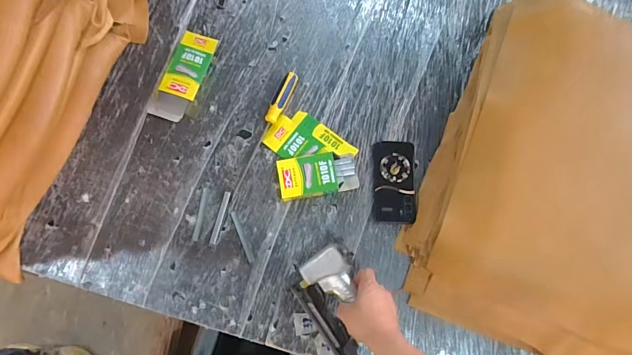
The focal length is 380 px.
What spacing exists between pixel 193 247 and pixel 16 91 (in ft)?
1.222

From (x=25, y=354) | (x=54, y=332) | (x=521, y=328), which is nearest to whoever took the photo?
(x=521, y=328)

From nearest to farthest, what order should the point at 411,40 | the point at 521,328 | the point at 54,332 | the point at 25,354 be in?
the point at 521,328
the point at 411,40
the point at 25,354
the point at 54,332

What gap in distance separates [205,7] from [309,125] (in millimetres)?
350

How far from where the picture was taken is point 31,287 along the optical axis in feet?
3.829

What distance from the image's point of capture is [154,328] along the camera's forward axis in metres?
1.173

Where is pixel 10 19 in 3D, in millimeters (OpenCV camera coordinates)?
(-438, -227, 537)

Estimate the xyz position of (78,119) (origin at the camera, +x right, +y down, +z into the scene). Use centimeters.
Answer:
(-46.0, -11.2, 72.5)

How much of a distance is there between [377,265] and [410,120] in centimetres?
30.3

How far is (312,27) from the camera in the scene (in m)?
0.810

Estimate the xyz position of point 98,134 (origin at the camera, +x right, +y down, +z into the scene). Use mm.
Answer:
(-429, -85, 741)

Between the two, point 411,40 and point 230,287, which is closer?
point 230,287

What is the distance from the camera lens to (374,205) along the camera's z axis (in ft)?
2.382

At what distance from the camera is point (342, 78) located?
30.98 inches

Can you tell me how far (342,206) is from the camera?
73.0 cm

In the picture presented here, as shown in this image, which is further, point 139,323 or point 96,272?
point 139,323

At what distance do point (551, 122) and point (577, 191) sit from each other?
130 mm

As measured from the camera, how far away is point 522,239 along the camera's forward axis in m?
0.655

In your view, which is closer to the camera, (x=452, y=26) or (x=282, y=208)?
(x=282, y=208)

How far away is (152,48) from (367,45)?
17.85 inches

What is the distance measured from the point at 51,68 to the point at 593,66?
0.960m

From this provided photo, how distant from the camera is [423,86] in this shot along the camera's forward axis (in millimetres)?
787

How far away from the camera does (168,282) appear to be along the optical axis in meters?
0.690
